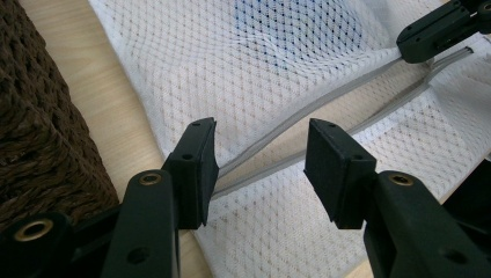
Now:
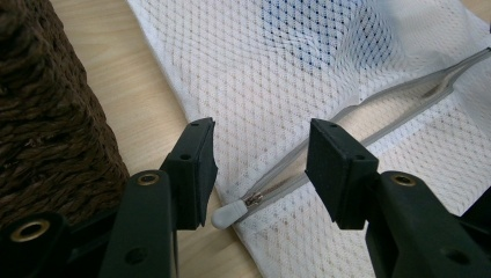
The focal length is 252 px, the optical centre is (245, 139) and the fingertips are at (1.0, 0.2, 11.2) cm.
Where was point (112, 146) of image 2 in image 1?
[93, 158]
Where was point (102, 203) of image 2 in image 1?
[85, 213]
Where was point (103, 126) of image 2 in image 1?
[83, 140]
